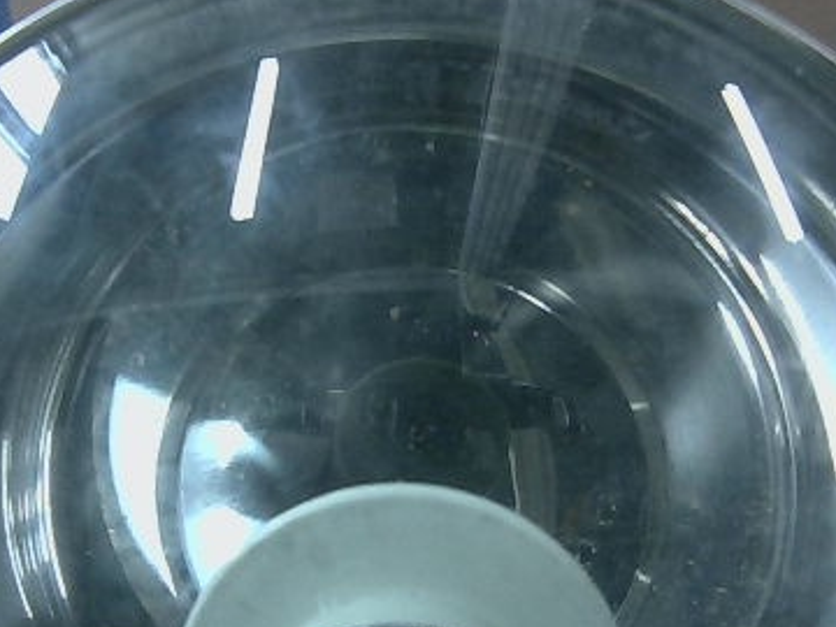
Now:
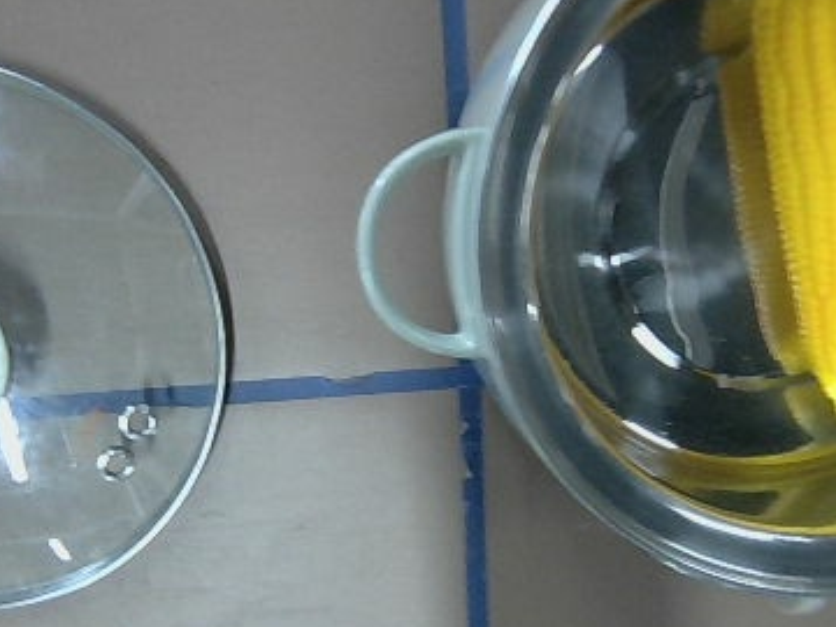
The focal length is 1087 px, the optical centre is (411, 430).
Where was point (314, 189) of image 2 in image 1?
out of view
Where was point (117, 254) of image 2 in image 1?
out of view
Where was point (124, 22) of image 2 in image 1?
out of view
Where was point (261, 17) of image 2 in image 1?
out of view
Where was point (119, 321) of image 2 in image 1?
out of view
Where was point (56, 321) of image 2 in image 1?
out of view
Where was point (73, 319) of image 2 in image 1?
out of view
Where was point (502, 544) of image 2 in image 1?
out of view
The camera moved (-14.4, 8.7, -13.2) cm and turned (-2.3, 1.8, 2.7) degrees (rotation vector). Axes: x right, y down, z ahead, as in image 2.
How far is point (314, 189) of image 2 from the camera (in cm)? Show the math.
Match in image 1: out of view, so can't triangulate
Estimated depth: about 45.2 cm
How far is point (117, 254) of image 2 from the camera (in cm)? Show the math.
Match in image 1: out of view, so can't triangulate
Estimated depth: about 45.8 cm
